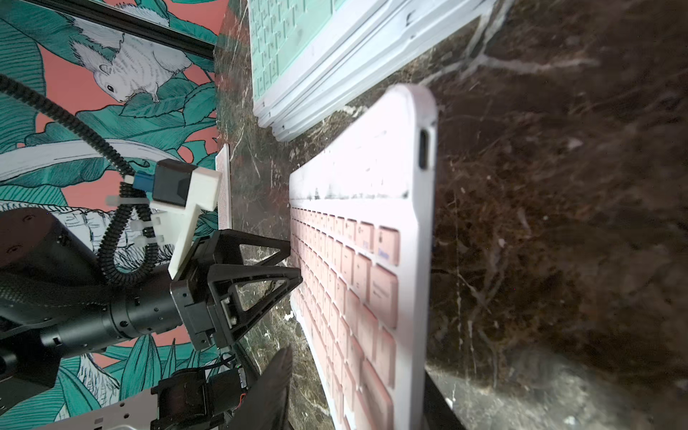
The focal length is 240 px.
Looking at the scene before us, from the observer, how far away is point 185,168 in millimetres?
194

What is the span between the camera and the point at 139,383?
0.616 metres

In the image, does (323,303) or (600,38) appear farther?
(323,303)

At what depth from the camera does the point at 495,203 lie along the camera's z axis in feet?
0.375

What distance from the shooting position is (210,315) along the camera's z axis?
0.642ft

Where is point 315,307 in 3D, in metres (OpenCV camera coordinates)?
(-0.018, 0.057, 0.171)

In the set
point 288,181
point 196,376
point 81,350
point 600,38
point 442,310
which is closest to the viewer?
point 600,38

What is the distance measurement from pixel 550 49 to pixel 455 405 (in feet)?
0.539

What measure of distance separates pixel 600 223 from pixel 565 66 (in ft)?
0.188

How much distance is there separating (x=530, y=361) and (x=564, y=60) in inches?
4.56

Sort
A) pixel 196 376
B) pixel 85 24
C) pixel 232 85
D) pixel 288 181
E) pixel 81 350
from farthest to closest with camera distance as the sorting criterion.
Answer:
pixel 85 24 → pixel 232 85 → pixel 196 376 → pixel 288 181 → pixel 81 350

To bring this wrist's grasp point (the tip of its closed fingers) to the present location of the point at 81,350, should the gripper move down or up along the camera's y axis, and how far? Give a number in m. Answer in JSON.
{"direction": "down", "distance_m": 0.046}

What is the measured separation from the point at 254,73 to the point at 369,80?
0.493 feet

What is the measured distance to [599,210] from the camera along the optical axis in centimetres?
8.7

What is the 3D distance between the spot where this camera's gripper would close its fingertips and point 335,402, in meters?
0.049

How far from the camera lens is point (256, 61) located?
25.0 centimetres

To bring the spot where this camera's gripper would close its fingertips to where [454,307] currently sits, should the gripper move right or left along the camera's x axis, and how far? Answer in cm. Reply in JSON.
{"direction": "right", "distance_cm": 6.2}

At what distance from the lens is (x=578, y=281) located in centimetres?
9.2

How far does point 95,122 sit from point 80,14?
225 millimetres

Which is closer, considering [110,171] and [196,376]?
[196,376]

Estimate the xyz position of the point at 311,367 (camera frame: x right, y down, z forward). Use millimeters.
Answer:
(-32, 152, 268)

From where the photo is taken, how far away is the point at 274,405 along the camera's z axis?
0.226 feet

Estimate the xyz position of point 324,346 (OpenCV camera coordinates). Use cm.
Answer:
(-1.0, 7.2, 14.8)

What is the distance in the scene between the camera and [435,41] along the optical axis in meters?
0.133

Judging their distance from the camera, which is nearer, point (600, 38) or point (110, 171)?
point (600, 38)

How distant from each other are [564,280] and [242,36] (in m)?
0.553

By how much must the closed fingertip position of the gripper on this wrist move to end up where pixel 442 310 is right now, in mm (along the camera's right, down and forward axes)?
(58, -3, 42)
